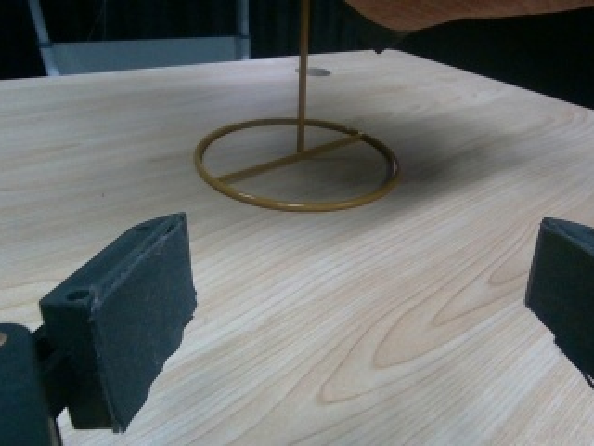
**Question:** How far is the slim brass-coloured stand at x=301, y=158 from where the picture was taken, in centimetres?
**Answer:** 31.9cm.

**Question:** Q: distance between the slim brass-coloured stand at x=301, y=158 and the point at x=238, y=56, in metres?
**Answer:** 1.657m.

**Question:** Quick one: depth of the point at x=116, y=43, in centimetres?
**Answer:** 156.3cm.

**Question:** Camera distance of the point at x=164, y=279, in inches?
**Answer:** 3.4in.

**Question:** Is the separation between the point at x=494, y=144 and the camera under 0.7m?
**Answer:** Yes.

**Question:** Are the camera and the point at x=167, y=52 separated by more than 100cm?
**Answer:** Yes.

